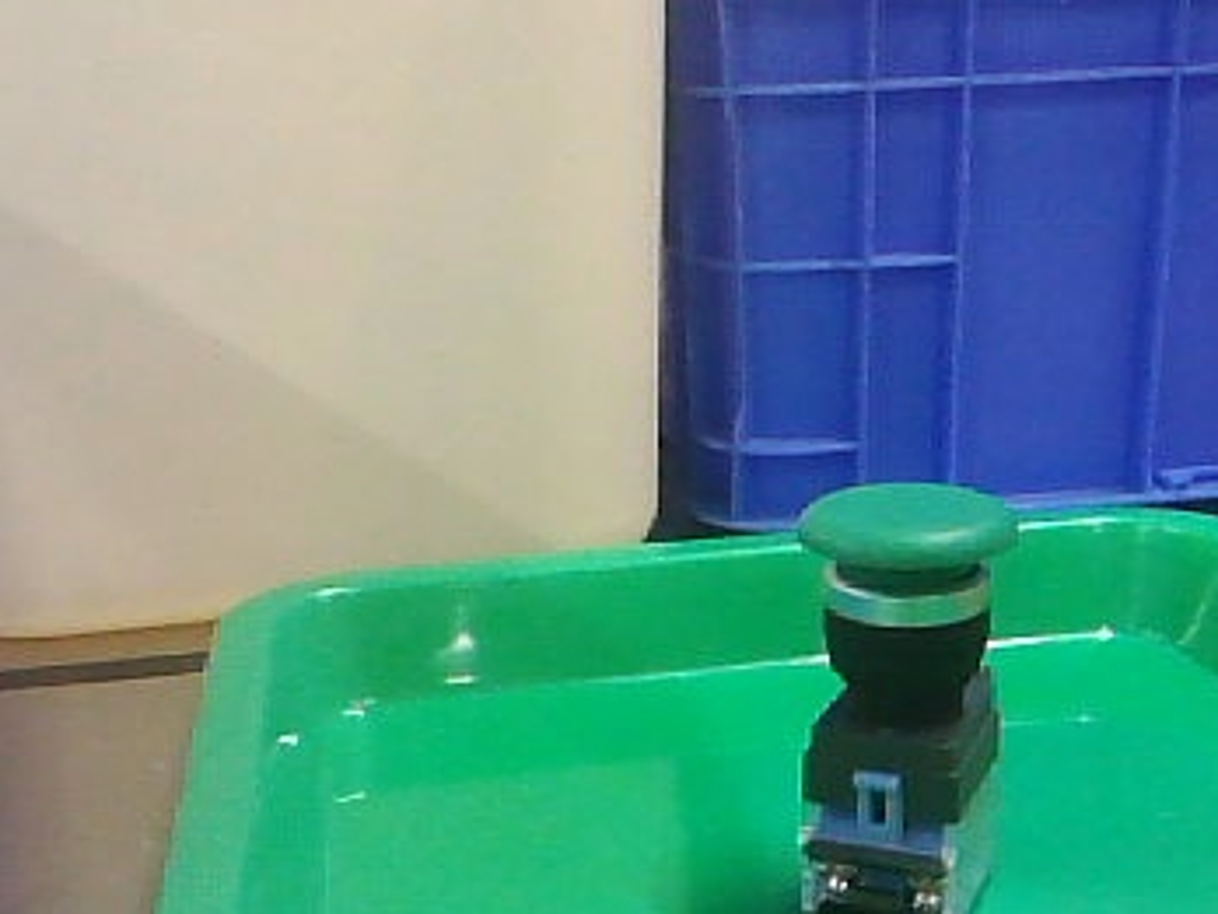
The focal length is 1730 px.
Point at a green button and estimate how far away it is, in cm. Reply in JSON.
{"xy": [890, 527], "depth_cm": 28.8}
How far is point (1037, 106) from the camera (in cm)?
50.1
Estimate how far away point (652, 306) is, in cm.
50.0
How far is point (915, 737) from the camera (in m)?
0.295
